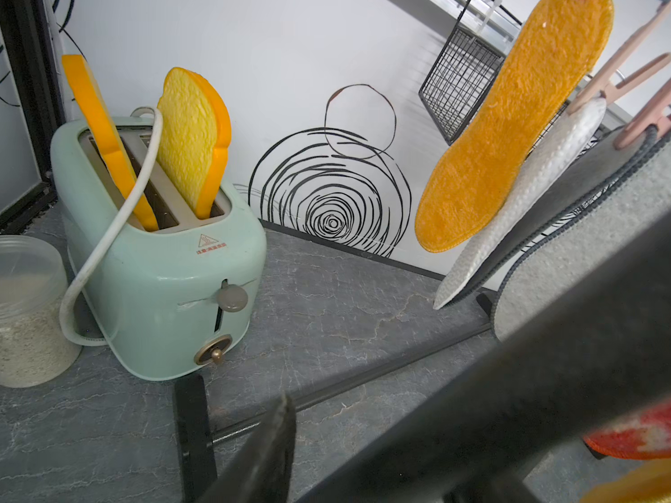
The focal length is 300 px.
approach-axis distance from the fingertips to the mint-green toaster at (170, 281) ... 12.9 centimetres.
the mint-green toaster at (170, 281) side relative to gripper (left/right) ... Left.
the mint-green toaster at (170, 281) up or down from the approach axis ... Down.
